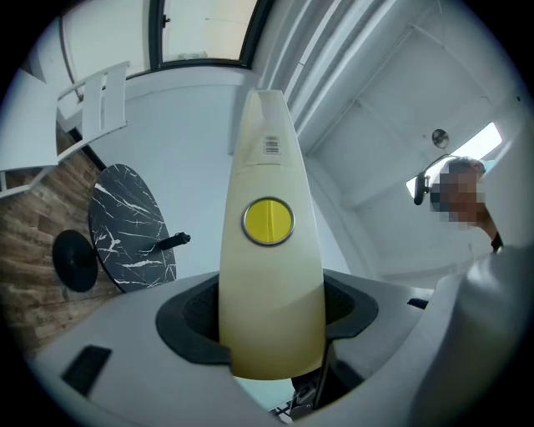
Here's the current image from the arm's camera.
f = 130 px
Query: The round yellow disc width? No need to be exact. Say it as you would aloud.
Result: Four centimetres
